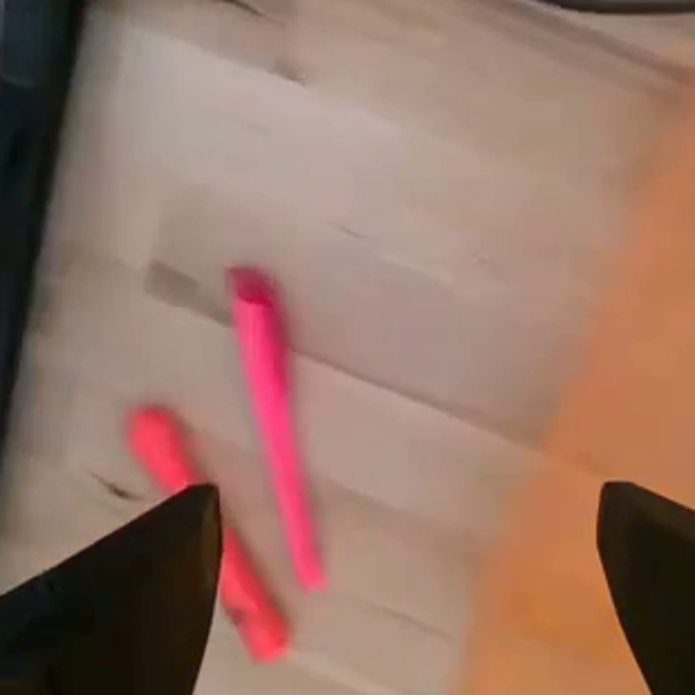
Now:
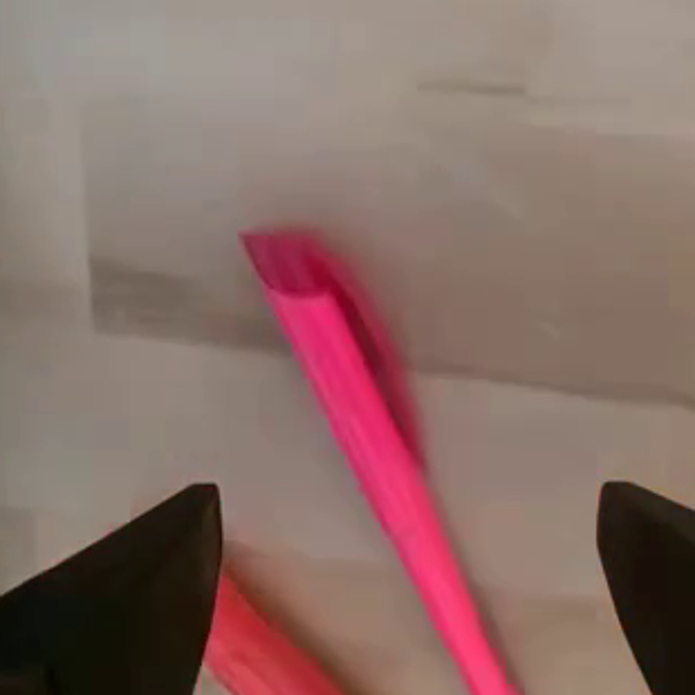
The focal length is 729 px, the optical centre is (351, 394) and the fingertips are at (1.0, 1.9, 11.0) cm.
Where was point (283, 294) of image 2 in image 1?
[239, 300]
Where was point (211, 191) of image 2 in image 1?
[219, 243]
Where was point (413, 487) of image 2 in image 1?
[280, 410]
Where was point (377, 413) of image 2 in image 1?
[271, 371]
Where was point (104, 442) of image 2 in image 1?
[129, 352]
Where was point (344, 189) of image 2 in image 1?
[280, 259]
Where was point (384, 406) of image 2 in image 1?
[275, 368]
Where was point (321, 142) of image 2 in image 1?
[275, 235]
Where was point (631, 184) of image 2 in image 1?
[408, 290]
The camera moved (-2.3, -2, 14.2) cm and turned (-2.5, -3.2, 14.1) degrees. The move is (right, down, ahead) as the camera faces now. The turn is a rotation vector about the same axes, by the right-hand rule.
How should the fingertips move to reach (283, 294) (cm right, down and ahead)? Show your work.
Match in image 1: (239, 300)
Lens distortion: small
With the camera's turn undone = (239, 300) rotated by (2.5, 3.2, -14.1) degrees = (256, 294)
Parallax in x = 256 − 283 = -27 px
Pixels from centre = 256 − 351 = -95 px
Depth = (focal length × move right − pixels from centre × move ahead) ÷ parallax = (729 × (-2.3) − (-95) × 14.2) ÷ (-27) = (-1676.7 − (-1349)) ÷ (-27) = -327.7 ÷ (-27) = 12.1 cm
Right of the camera = (x − centre x) × depth ÷ focal length = (283 − 351) × 12.1 ÷ 729 = -1.1 cm
Down from the camera = (y − centre y) × depth ÷ focal length = (294 − 394) × 12.1 ÷ 729 = -1.7 cm
From the fingertips = (right, down, depth) − fingertips = (-1.1, -1.7, 12.1) − (1.0, 1.9, 11.0) = (-2.1, -3.6, 1.1) cm
Would closing now pinch that exact spot? no
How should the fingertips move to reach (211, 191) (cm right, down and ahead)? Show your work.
Match in image 1: (219, 243)
Lens distortion: small
With the camera's turn undone = (219, 243) rotated by (2.5, 3.2, -14.1) degrees = (223, 243)
Parallax in y = 243 − 191 = 52 px
Pixels from centre = 243 − 394 = -151 px
Depth = (focal length × move down − pixels from centre × move ahead) ÷ parallax = (729 × (-2) − (-151) × 14.2) ÷ 52 = (-1458 − (-2144.2)) ÷ 52 = 686.2 ÷ 52 = 13.2 cm
Right of the camera = (x − centre x) × depth ÷ focal length = (211 − 351) × 13.2 ÷ 729 = -2.5 cm
Down from the camera = (y − centre y) × depth ÷ focal length = (191 − 394) × 13.2 ÷ 729 = -3.7 cm
From the fingertips = (right, down, depth) − fingertips = (-2.5, -3.7, 13.2) − (1.0, 1.9, 11.0) = (-3.5, -5.6, 2.2) cm
Would closing now pinch that exact spot? no
